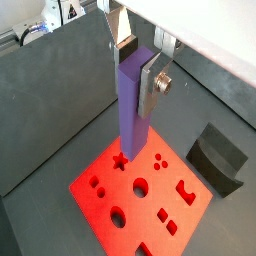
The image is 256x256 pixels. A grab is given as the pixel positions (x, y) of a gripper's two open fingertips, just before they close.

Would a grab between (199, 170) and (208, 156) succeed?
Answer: Yes

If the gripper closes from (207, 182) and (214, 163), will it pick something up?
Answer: Yes

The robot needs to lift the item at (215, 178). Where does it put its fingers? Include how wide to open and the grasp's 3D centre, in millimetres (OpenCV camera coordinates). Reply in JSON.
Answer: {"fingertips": [[222, 167], [236, 203]], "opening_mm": 66, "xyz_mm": [246, 98, 367]}

